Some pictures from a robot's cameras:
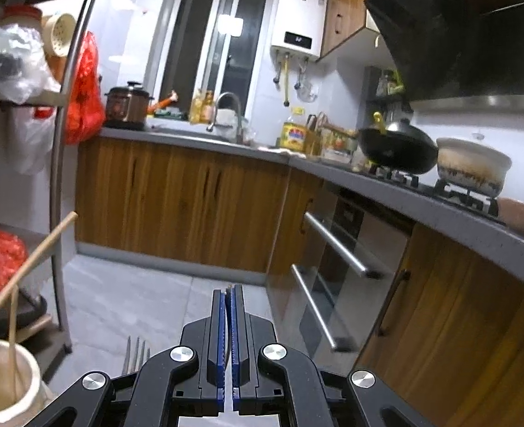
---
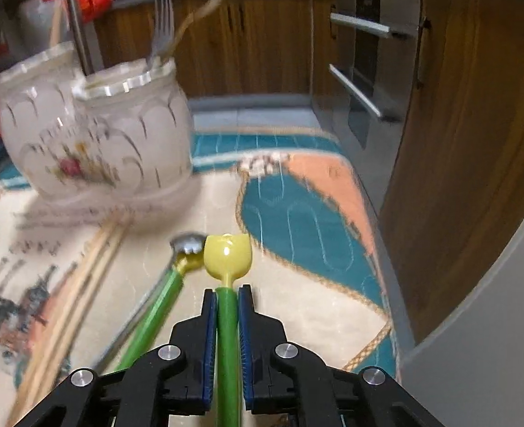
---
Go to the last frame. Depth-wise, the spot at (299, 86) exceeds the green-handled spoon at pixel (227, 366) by 1.44 m.
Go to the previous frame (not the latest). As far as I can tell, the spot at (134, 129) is 1.50 m from the camera.
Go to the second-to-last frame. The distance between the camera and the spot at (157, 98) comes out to 1.97 m.
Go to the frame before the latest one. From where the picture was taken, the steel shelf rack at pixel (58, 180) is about 0.66 m away.
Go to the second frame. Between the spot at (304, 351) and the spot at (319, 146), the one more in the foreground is the spot at (304, 351).
